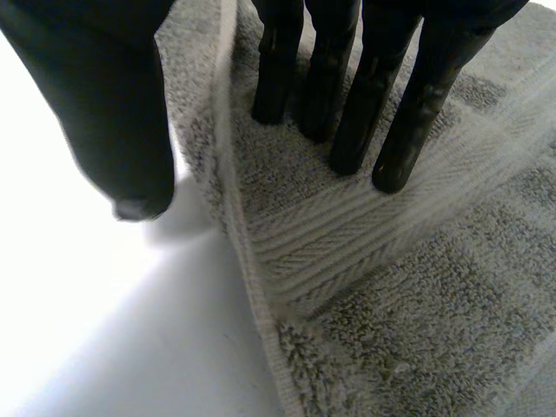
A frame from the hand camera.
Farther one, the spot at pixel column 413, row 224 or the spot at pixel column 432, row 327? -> spot at pixel column 413, row 224
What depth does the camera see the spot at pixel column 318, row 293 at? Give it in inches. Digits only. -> 5
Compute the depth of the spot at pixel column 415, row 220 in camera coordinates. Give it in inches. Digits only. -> 6
